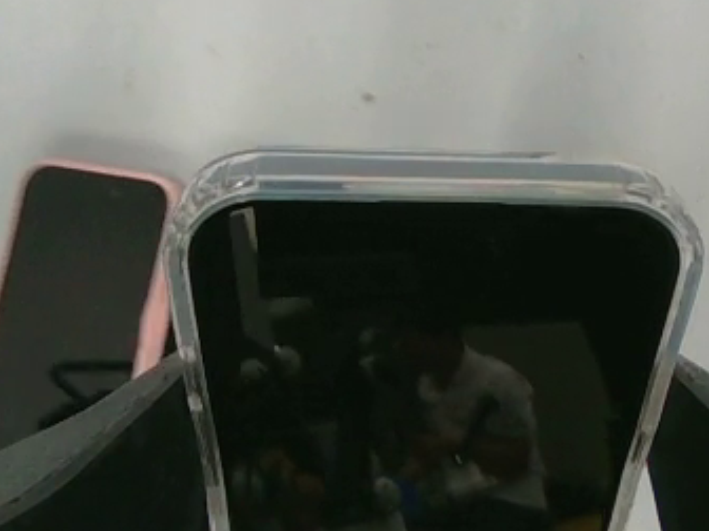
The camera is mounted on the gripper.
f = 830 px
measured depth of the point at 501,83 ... 313 millimetres.
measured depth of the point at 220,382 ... 131 millimetres.
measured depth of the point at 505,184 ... 113 millimetres.
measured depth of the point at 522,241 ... 116 millimetres.
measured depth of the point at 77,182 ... 357 millimetres.
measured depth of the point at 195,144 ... 349 millimetres.
